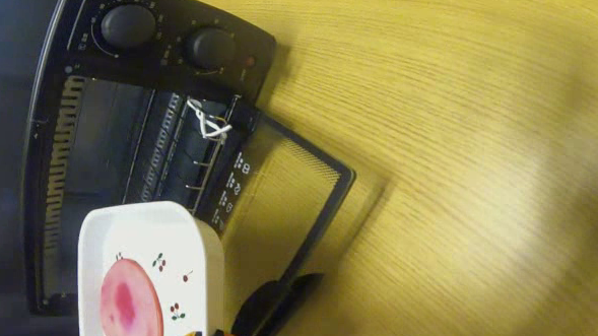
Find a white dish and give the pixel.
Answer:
[157, 277]

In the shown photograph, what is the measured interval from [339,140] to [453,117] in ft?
0.279

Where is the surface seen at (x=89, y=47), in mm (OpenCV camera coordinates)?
(-128, -96, 167)

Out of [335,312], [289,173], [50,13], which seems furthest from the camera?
[50,13]

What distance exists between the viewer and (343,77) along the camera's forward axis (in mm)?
237

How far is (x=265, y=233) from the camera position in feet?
0.859

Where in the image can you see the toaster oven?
[127,134]

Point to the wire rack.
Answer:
(177,145)

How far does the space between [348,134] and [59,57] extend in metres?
0.204

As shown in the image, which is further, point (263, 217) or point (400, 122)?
point (263, 217)

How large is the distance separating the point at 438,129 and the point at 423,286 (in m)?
0.107

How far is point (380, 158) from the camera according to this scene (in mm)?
212

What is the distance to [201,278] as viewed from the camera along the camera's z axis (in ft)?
0.425

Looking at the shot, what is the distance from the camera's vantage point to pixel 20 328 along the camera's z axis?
1.732 feet

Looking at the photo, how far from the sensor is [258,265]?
260 mm

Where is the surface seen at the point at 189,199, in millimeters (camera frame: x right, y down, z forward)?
(-92, 30, 263)

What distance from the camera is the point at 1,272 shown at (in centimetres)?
48.3

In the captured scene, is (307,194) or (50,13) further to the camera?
(50,13)

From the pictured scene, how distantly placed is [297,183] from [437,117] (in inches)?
4.64

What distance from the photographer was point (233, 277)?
10.89 inches
